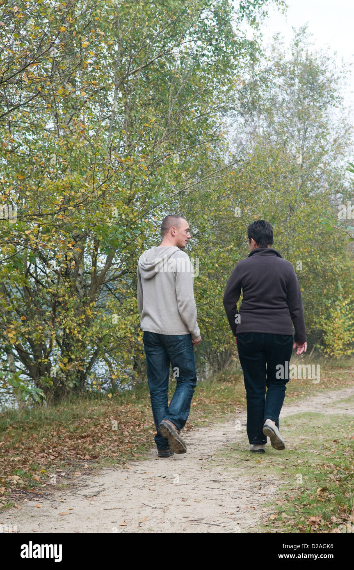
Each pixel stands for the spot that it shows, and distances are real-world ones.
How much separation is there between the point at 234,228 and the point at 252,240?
30.3ft

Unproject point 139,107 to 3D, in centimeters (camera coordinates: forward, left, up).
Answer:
(1149, 80, 378)

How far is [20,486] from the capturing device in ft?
14.9

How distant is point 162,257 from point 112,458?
2.16 m

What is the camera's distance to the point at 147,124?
966 cm

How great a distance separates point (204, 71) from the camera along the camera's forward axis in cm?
1243

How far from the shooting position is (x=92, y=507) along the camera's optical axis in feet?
13.0

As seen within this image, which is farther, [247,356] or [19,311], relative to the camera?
[19,311]

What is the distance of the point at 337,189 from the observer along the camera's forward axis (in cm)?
2361

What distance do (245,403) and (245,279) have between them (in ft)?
16.5

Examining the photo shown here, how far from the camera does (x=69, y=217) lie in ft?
22.1

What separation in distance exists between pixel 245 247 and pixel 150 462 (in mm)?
10186

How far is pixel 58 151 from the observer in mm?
8625

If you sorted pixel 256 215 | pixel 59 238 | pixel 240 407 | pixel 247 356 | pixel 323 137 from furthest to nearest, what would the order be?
1. pixel 323 137
2. pixel 256 215
3. pixel 240 407
4. pixel 59 238
5. pixel 247 356

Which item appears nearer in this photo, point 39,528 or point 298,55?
point 39,528

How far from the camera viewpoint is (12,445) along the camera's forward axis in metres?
6.11

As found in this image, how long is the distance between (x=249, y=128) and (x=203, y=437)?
21.4 metres

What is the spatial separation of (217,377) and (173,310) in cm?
912

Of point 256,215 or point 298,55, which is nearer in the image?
point 256,215

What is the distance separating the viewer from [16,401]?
9.62 m

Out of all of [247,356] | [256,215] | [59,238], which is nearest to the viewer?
[247,356]

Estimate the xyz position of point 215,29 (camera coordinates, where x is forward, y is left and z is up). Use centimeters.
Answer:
(1255, -89, 595)

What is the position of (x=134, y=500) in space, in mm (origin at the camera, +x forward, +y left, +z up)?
(4066, 322, -1626)
